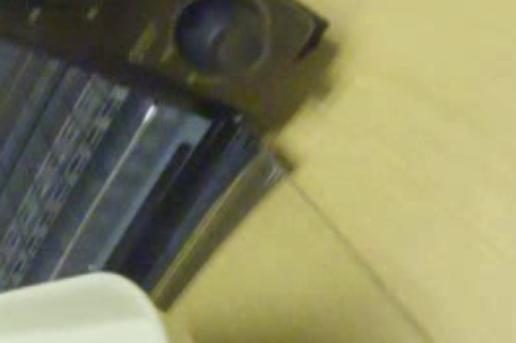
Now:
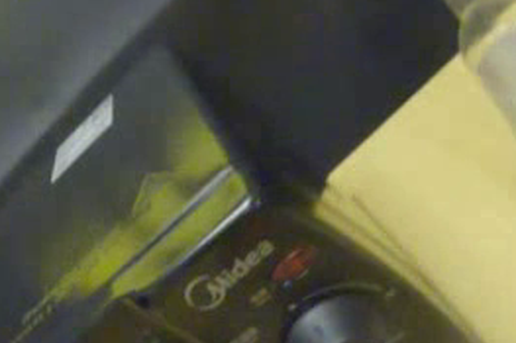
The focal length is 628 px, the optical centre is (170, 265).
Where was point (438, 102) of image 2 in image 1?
out of view
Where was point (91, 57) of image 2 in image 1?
out of view
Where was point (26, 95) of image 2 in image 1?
out of view
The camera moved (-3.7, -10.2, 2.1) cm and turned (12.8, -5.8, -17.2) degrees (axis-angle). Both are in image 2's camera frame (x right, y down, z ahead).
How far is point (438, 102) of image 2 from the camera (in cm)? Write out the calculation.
Same point in image 1: out of view, so can't triangulate
Depth ≈ 46.1 cm
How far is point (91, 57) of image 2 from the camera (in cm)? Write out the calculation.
Same point in image 1: out of view, so can't triangulate
Depth ≈ 52.3 cm
